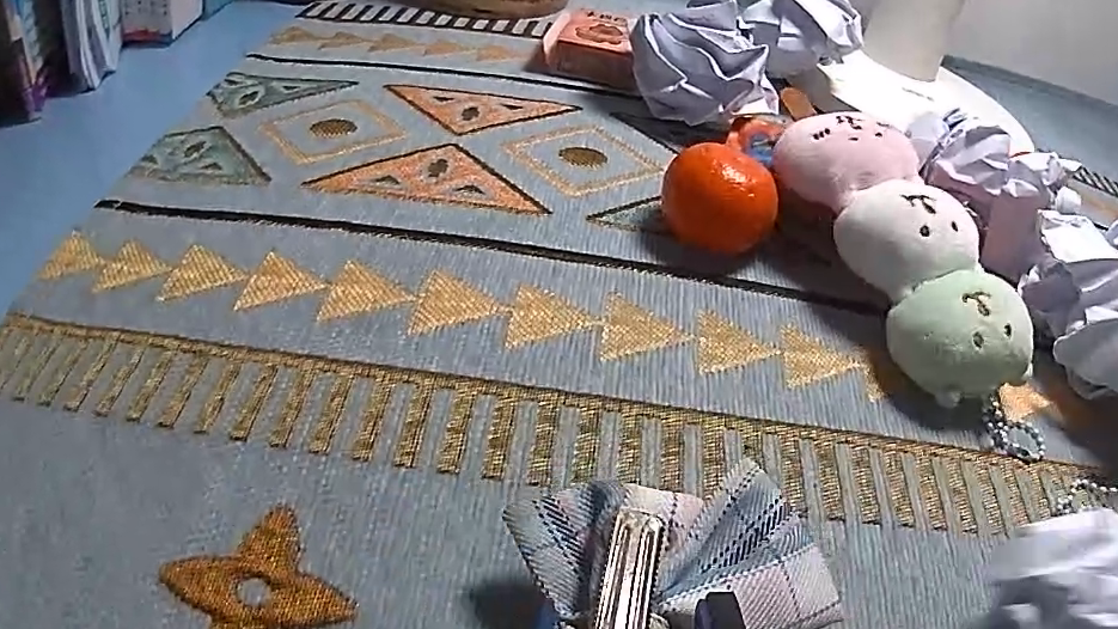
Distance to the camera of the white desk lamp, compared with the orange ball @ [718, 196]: farther.
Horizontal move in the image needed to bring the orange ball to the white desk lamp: right.
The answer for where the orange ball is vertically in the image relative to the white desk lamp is down.
